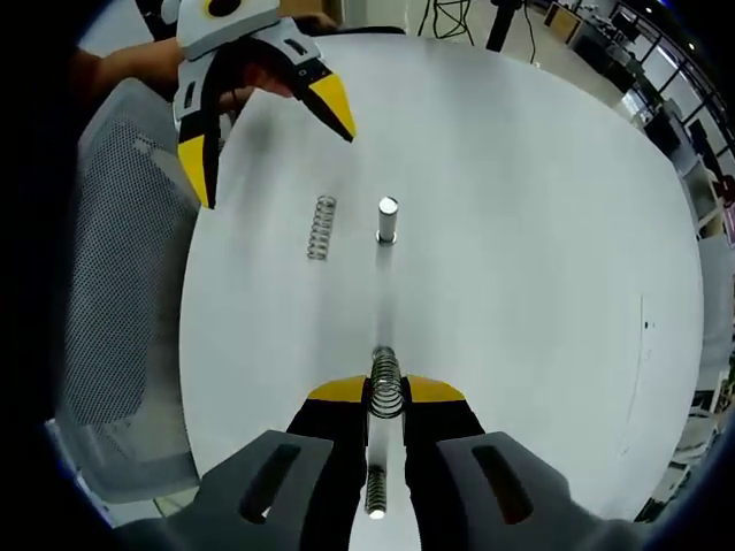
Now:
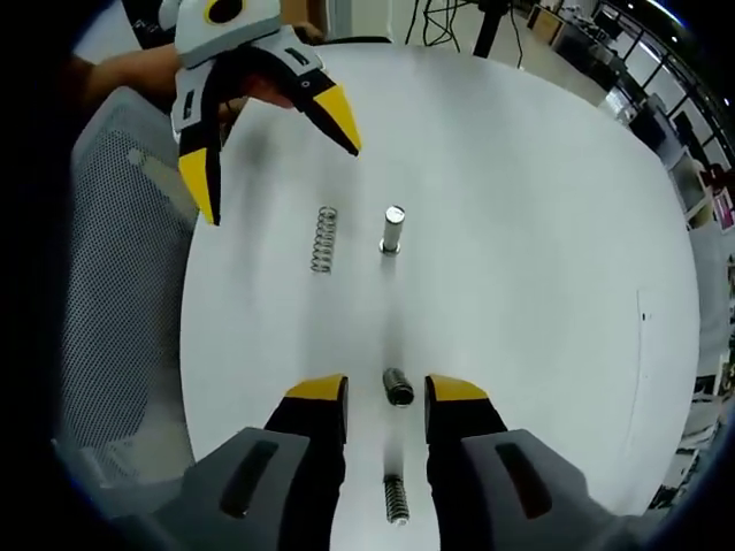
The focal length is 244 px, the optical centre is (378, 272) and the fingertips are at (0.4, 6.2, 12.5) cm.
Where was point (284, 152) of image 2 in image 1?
[286, 140]
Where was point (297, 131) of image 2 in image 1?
[299, 120]
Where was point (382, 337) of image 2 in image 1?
[375, 328]
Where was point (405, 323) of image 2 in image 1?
[399, 315]
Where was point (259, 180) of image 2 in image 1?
[261, 168]
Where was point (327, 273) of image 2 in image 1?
[323, 261]
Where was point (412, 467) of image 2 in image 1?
[395, 459]
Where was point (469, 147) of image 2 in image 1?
[473, 140]
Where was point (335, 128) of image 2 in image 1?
[330, 115]
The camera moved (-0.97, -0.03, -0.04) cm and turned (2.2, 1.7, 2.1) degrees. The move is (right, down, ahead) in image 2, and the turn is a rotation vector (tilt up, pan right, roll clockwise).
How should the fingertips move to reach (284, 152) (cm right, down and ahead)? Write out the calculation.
Match in image 1: (286, 140)
Lens distortion: too large to triangulate
Depth by eye ≈ 22.6 cm
Right of the camera ≈ -10.1 cm
Down from the camera ≈ -12.9 cm
Offset = (right, down, depth) - fingertips = (-10.1, -12.9, 22.6) - (0.4, 6.2, 12.5) = (-10.5, -19.1, 10.1) cm
Would closing now pinch that exact spot? no
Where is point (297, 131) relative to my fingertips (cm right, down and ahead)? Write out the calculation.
Match in image 1: (299, 120)
Lens distortion: too large to triangulate
Depth by eye ≈ 23.5 cm
Right of the camera ≈ -9.3 cm
Down from the camera ≈ -16.1 cm
Offset = (right, down, depth) - fingertips = (-9.3, -16.1, 23.5) - (0.4, 6.2, 12.5) = (-9.7, -22.3, 11.0) cm
Would closing now pinch that exact spot? no
